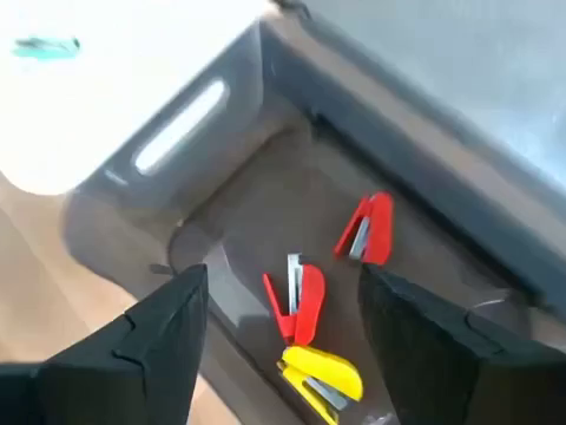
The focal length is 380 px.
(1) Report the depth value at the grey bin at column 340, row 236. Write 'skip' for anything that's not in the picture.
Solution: ~21.4 cm
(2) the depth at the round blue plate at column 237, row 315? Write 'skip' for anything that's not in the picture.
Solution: skip
